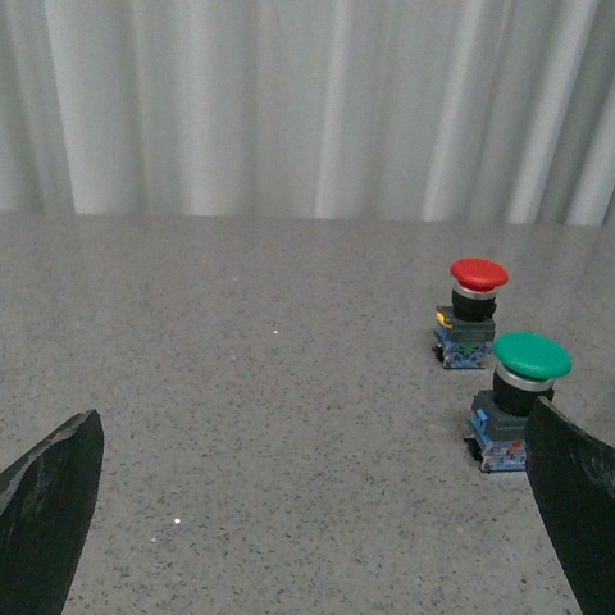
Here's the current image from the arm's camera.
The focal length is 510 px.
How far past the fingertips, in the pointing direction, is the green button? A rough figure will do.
Looks like 0.14 meters.

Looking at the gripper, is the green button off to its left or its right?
From what I can see, right.

